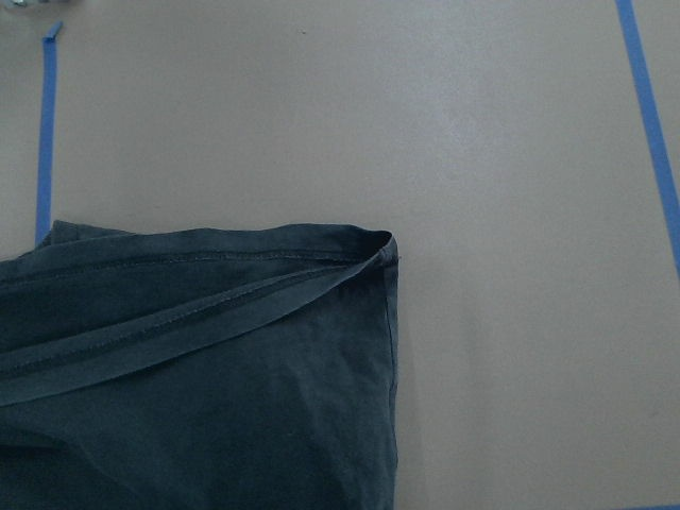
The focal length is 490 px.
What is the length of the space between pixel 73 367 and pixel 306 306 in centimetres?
14.8

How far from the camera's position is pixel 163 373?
297 millimetres

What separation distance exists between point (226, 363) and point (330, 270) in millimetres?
83

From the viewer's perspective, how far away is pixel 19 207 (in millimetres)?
333

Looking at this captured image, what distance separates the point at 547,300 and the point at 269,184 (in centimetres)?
18.8

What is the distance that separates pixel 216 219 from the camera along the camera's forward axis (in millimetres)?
321

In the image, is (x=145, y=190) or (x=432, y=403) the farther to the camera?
(x=145, y=190)

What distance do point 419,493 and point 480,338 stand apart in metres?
0.094

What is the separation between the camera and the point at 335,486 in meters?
0.267

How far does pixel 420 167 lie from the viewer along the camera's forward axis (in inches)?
12.48

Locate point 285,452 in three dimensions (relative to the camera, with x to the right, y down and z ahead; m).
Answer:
(-0.031, 0.111, 0.275)

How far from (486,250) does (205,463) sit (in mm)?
208

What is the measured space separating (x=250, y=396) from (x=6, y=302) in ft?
0.569

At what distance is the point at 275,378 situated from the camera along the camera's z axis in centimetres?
28.6

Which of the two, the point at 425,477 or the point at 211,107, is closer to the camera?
the point at 425,477

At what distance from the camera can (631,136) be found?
1.016ft

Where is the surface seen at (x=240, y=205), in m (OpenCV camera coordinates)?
(-0.066, -0.031, 0.322)

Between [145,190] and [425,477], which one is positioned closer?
[425,477]

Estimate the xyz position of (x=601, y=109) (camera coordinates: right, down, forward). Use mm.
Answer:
(167, -92, 315)

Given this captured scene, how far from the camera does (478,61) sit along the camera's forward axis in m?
0.329

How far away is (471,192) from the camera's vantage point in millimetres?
311
